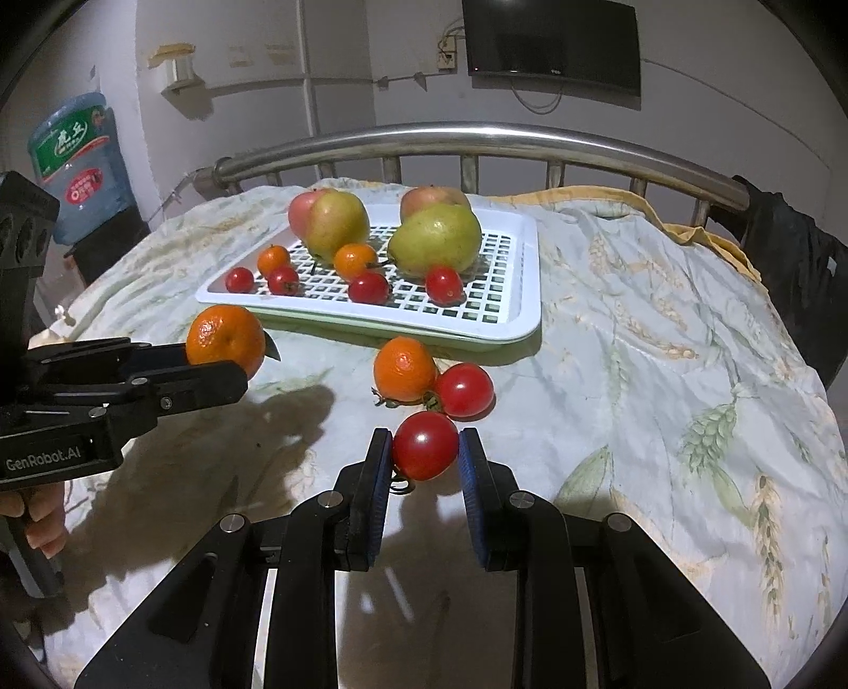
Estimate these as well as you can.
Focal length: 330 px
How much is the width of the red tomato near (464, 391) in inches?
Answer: 1.2 inches.
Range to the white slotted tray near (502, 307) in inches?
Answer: 10.1 inches.
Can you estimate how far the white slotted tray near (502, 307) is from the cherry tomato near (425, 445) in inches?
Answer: 6.7 inches.
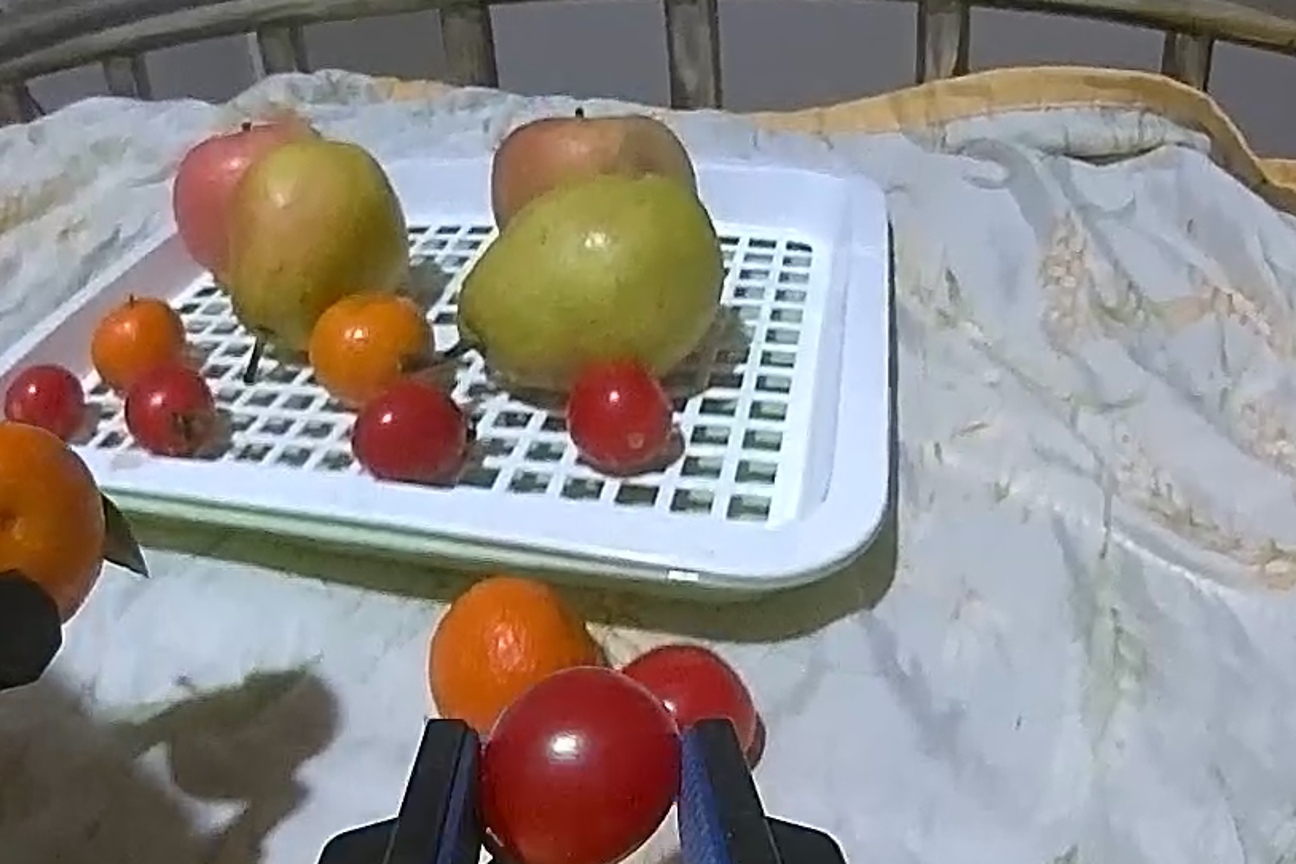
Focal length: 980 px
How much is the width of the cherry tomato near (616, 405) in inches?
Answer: 1.1 inches.
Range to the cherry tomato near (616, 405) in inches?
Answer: 10.6 inches.
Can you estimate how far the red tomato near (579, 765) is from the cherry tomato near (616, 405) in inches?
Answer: 6.5 inches.
